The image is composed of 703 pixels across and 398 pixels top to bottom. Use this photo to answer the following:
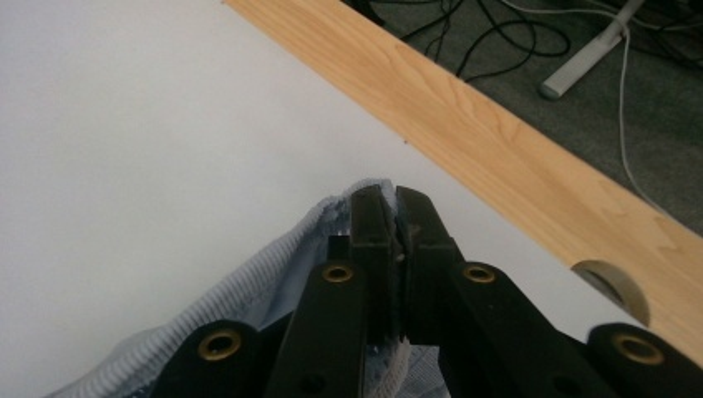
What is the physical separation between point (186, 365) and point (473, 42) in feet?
4.76

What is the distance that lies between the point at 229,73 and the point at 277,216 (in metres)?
0.12

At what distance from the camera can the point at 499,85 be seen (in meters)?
1.19

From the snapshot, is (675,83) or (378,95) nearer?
(378,95)

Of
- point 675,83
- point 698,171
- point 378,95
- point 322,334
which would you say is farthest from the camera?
point 675,83

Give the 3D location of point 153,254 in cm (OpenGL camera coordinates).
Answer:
(-10.5, -2.9, -19.1)

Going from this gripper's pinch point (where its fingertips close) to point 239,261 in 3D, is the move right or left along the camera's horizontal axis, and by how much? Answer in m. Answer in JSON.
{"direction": "left", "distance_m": 0.068}

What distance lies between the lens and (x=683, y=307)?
0.713 feet

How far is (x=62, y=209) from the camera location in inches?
7.88

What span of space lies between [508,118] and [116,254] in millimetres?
281

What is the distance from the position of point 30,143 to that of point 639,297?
0.38 meters

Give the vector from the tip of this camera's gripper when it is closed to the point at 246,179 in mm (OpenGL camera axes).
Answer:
(-72, 20, -105)

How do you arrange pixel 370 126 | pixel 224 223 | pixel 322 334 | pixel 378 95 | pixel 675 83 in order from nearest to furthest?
pixel 322 334 → pixel 224 223 → pixel 370 126 → pixel 378 95 → pixel 675 83

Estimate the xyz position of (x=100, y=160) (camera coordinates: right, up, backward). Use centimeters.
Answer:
(-15.2, 2.4, -21.7)

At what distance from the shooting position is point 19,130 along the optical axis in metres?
0.22

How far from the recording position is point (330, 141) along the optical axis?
0.23 metres

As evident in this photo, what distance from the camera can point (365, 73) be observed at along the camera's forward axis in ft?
0.97

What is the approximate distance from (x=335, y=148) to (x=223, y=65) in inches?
4.35

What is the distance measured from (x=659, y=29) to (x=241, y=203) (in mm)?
1797

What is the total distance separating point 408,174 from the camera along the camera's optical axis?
0.744 ft

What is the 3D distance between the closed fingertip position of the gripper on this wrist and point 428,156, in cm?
15.9

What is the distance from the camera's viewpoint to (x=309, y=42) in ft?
1.01

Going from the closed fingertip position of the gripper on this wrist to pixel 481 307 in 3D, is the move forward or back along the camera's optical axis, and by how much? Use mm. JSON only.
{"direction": "back", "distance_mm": 49}

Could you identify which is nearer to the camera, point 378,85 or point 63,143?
point 63,143

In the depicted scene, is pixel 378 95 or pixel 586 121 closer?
pixel 378 95

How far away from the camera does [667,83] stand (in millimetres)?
1260

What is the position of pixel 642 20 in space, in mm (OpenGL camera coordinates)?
(1138, 697, -1391)
